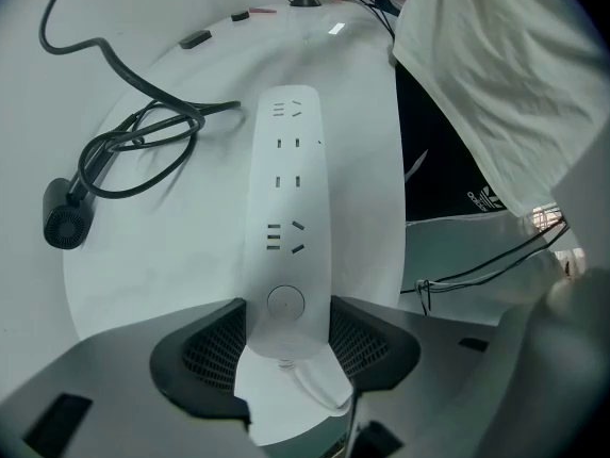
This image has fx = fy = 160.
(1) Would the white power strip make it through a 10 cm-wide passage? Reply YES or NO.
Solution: YES
